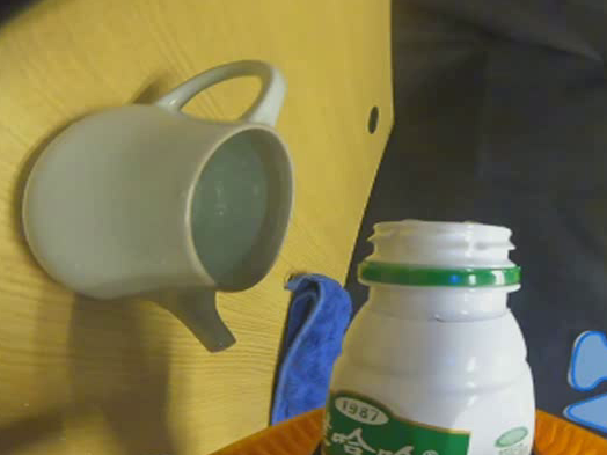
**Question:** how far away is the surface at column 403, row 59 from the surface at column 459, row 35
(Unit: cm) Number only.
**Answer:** 14.2

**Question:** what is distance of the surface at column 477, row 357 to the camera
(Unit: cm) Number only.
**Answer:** 7.0

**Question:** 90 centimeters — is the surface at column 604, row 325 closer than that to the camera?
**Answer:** Yes

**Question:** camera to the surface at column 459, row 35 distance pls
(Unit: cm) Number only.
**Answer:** 57.9

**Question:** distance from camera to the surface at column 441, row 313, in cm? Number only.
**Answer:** 7.5

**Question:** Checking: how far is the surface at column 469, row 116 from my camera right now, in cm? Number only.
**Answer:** 59.4

